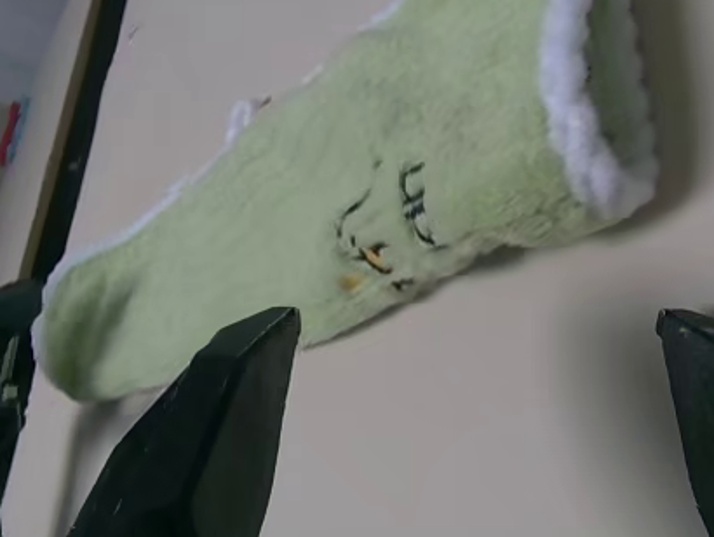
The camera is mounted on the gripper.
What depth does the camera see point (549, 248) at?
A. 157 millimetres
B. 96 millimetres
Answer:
A
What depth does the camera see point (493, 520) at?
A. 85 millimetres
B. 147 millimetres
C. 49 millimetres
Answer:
B
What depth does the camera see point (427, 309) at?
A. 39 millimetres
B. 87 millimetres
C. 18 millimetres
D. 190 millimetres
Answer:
D
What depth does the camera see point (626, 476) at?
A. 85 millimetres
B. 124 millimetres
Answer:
B
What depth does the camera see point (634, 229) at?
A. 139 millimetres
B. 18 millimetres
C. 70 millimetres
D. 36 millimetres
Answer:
A
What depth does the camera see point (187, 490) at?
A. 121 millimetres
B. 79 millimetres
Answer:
B
